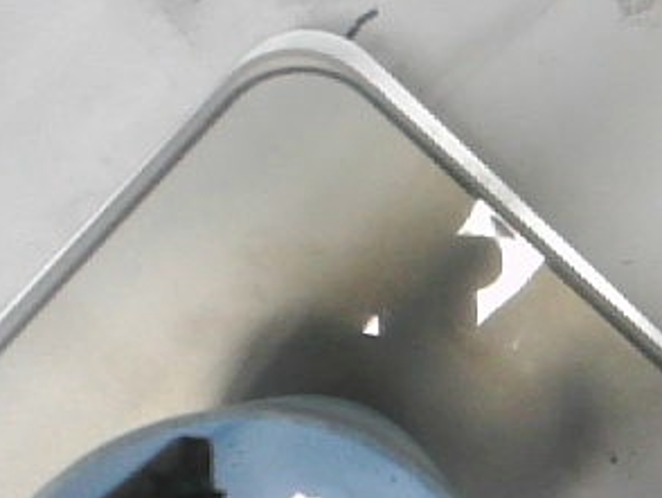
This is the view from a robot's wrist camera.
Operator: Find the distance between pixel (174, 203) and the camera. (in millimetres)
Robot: 230 millimetres.
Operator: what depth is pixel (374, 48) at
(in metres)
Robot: 0.262 metres.
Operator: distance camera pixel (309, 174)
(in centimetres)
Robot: 22.8 centimetres.
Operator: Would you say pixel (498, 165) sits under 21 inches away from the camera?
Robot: Yes.
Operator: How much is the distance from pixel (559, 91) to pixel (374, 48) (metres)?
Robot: 0.045 metres.
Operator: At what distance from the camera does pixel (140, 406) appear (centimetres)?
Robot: 23.1 centimetres.
